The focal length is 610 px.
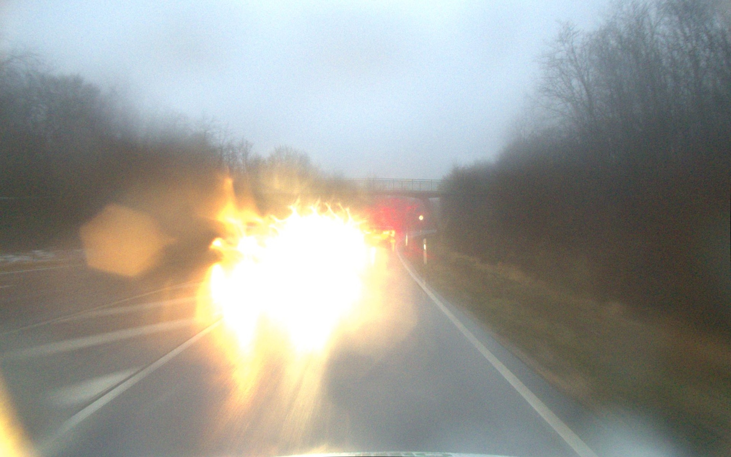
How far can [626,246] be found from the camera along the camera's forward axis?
1787 cm

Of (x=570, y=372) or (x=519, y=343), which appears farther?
(x=519, y=343)

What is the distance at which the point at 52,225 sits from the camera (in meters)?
29.8

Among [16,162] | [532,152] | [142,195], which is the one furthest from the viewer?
[532,152]

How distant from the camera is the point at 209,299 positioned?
43.1 ft

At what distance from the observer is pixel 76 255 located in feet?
96.1

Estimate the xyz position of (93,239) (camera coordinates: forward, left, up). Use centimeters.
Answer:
(3168, 1433, -72)

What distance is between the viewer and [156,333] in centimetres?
894

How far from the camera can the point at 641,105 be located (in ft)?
89.2

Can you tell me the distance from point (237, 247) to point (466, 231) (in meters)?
22.2

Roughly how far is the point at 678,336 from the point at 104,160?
34848 mm

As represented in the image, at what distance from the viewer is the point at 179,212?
146 feet

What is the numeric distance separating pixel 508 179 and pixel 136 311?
23907 mm

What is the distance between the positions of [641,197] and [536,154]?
23263 mm

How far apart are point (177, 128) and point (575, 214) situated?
29.1 m

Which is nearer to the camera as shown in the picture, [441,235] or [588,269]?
[588,269]

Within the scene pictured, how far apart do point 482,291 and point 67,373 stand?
10110 millimetres

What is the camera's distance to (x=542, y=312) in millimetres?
11444

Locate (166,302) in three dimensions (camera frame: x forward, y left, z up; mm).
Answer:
(11994, 3990, -1443)

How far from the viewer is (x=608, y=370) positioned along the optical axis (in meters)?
7.09

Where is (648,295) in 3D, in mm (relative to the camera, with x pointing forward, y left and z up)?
(15072, -6796, -1648)

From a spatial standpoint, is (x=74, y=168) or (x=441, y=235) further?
(x=74, y=168)

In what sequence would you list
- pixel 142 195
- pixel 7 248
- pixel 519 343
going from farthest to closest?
pixel 142 195
pixel 7 248
pixel 519 343
